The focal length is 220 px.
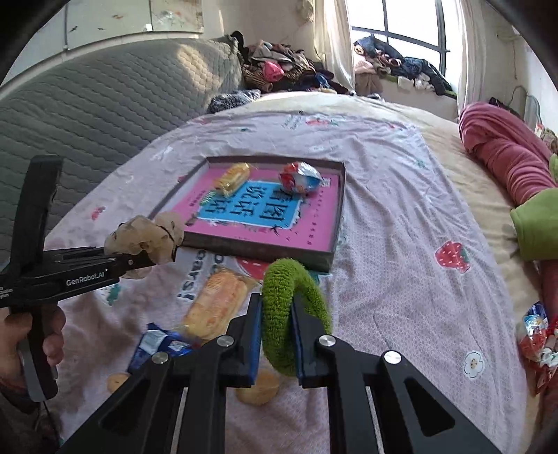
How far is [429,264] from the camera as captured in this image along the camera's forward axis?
0.230 meters

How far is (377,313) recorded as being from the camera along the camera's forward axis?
199mm

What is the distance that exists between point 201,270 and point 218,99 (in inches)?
48.54

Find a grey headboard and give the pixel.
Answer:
[87, 115]

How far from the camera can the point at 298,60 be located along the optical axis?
4.592ft

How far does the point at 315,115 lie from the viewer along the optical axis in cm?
70.3

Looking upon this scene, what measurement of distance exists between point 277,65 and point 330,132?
4.608 ft

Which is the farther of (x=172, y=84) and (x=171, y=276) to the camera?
(x=172, y=84)

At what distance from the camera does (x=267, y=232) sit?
0.305 meters

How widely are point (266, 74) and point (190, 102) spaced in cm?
79.2

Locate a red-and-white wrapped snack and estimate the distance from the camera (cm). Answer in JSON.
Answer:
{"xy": [300, 178], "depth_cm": 32.5}

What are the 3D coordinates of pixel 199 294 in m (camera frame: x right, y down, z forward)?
(-0.081, 0.053, 0.209)

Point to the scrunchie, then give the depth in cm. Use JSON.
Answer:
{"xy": [146, 237], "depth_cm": 15.3}

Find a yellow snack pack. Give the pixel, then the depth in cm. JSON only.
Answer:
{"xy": [232, 178], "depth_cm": 36.8}

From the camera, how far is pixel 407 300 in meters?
0.202

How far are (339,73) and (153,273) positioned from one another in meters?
2.441

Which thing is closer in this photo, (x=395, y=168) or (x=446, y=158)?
(x=395, y=168)

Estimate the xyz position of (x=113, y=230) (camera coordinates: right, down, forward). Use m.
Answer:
(-0.329, -0.027, 0.339)

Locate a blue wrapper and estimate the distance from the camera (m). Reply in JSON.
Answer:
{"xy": [160, 345], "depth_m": 0.168}

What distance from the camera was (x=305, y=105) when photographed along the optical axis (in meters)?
0.916

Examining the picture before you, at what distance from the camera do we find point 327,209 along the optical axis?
324 mm

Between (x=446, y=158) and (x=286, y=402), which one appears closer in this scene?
(x=286, y=402)

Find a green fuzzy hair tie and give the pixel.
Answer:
(278,314)
